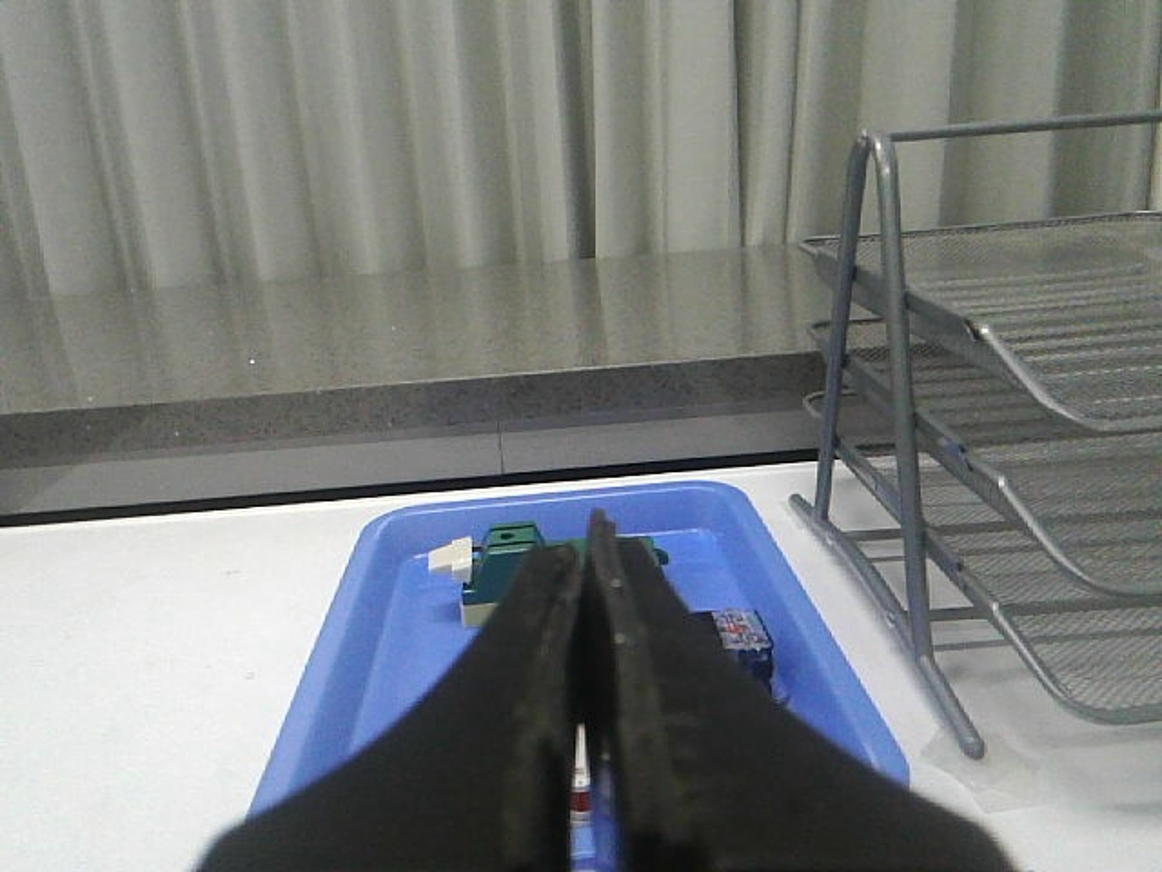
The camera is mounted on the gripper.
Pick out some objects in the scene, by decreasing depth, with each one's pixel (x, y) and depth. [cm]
1. gray curtain: [144, 142], 124.6 cm
2. blue tray: [391, 629], 53.2 cm
3. white plastic part: [454, 558], 52.6 cm
4. green plastic part: [496, 562], 51.6 cm

